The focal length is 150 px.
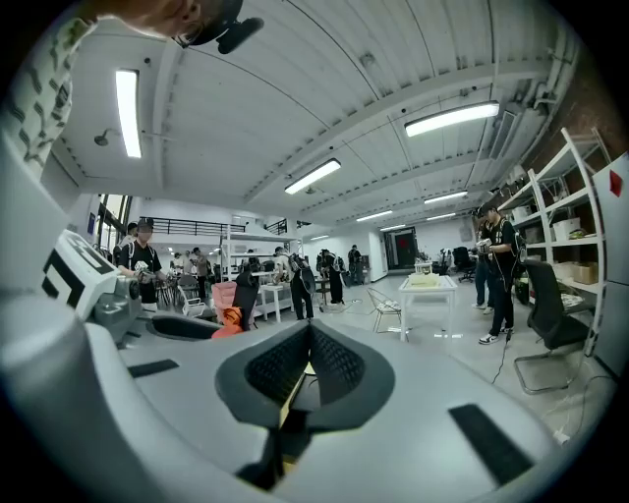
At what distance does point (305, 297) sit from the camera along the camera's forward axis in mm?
2558

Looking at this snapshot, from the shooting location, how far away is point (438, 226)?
397.9 centimetres

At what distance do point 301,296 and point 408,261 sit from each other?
4.11 metres

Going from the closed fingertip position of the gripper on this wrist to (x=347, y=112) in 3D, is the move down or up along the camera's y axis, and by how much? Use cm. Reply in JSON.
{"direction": "up", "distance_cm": 173.3}

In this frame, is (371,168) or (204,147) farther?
(371,168)

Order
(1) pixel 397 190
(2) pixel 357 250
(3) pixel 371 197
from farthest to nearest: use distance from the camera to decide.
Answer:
(2) pixel 357 250 > (3) pixel 371 197 > (1) pixel 397 190

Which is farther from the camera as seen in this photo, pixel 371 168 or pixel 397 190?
pixel 397 190

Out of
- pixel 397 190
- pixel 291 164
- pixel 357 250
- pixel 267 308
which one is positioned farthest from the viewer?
pixel 357 250

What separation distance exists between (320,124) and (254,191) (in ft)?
6.71

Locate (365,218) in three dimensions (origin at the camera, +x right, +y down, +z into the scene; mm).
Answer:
(1638, -984, 4541)

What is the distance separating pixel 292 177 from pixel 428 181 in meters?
3.25

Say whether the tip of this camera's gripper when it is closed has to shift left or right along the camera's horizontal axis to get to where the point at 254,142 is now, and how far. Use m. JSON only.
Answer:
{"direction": "left", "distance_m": 0.854}

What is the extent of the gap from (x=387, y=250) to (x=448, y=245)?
205.7 cm

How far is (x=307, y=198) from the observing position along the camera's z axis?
389.9cm

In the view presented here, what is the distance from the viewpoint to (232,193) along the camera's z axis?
3142 mm

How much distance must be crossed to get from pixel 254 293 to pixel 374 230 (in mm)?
4592

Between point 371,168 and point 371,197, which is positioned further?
point 371,197

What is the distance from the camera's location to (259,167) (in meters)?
2.40

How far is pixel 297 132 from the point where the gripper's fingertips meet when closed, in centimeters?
231.3

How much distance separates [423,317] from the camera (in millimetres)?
2051

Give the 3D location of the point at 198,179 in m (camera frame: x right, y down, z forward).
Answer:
(-2.274, -1.384, 2.338)

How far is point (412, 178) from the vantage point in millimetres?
2628

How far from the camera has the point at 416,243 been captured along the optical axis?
175.89 inches

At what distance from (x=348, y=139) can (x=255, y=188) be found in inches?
85.92

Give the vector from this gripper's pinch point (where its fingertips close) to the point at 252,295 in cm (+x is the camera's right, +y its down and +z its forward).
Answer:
(-61.9, 41.3, 131.1)

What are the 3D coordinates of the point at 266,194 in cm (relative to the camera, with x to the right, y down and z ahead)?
(-112.6, -133.8, 337.8)

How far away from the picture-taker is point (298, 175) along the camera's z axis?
2.62 metres
